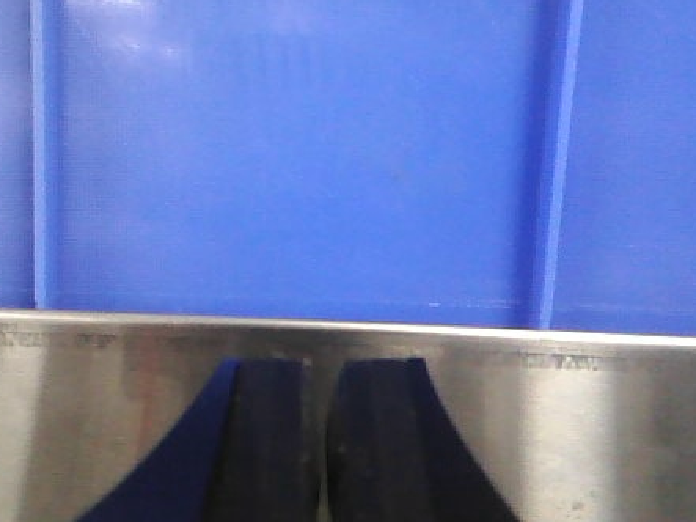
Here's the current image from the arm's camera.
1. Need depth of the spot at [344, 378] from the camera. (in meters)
0.103 m
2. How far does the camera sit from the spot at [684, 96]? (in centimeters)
22.4 cm
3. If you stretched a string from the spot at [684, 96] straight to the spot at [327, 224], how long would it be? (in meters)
0.107 m
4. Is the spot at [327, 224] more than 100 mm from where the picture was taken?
yes
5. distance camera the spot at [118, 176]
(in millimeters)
212 mm
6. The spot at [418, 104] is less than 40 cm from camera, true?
yes
